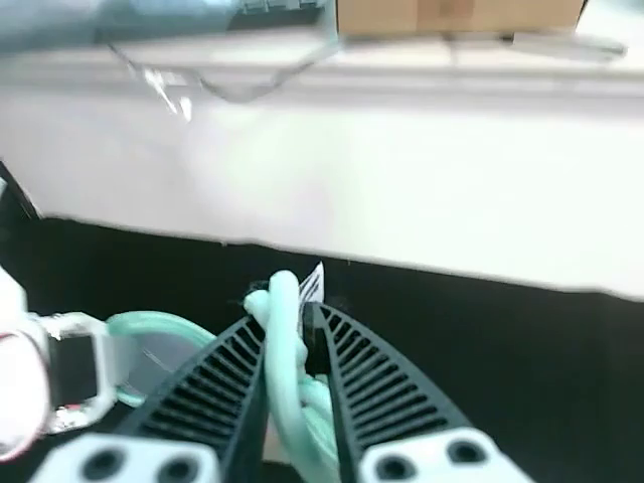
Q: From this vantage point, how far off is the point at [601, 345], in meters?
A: About 0.450 m from the camera.
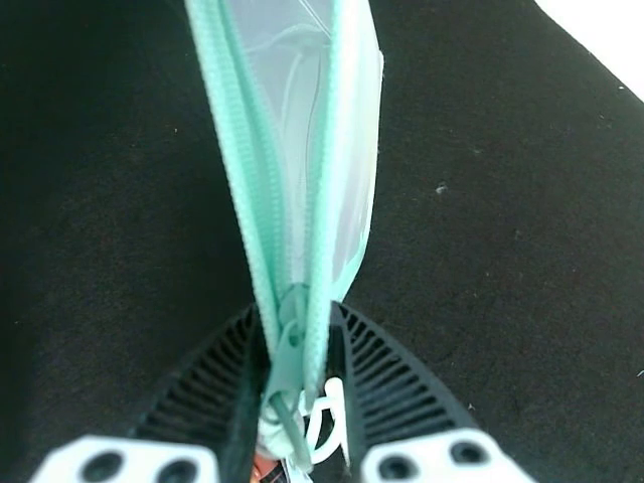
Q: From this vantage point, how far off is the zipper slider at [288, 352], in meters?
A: About 0.113 m from the camera.
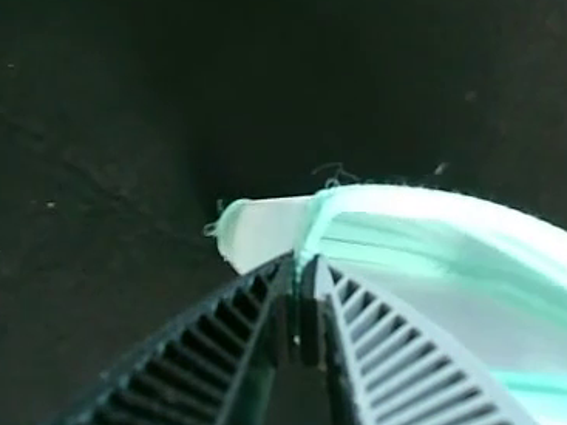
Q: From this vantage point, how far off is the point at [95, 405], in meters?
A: About 0.094 m from the camera.
